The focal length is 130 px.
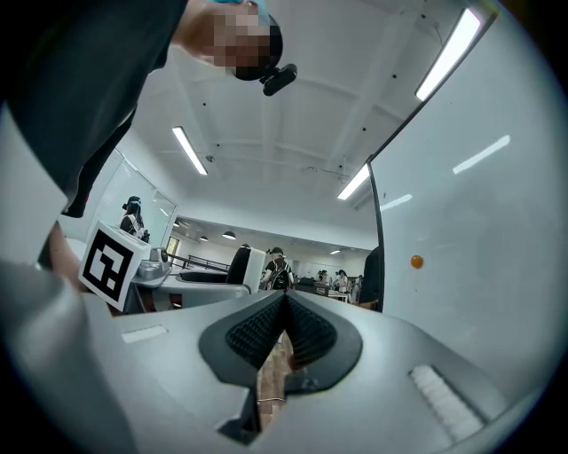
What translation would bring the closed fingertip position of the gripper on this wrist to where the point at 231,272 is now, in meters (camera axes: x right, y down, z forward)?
(-0.066, 0.012, 0.061)

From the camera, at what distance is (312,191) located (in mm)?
4048

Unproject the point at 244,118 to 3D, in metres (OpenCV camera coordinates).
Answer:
(-0.802, -2.080, 2.150)

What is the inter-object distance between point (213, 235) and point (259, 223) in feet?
8.222

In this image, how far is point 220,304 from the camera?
0.074 meters

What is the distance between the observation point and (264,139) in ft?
8.526

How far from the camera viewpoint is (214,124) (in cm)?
226.1

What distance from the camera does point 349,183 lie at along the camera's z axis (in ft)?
7.258

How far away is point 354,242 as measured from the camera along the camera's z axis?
168.29 inches

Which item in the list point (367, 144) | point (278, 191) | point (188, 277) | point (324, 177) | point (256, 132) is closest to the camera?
point (188, 277)

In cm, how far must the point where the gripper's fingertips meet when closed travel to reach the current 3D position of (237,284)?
8.2

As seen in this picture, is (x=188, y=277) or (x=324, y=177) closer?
(x=188, y=277)

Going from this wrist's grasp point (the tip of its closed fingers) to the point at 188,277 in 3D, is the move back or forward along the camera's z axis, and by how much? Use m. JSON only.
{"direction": "forward", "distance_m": 0.056}

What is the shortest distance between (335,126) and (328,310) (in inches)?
112.79

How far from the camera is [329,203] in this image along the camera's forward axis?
13.999 ft

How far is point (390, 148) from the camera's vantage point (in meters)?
0.386

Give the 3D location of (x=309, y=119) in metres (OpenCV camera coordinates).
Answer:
(0.430, -1.916, 2.042)

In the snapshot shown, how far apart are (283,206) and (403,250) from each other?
12.901 ft

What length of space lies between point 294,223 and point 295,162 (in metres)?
1.825

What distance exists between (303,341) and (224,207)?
439.0 cm

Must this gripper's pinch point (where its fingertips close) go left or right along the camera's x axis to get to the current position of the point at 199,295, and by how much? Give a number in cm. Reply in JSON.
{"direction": "left", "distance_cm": 8.5}

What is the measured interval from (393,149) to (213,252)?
19.804 feet

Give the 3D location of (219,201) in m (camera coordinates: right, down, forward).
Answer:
(-2.082, -0.727, 3.949)

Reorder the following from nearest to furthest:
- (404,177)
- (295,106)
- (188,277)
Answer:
1. (188,277)
2. (404,177)
3. (295,106)

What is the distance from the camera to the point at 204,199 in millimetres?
3889

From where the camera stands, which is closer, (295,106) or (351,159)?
(295,106)

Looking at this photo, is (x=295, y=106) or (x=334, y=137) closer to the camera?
(x=295, y=106)
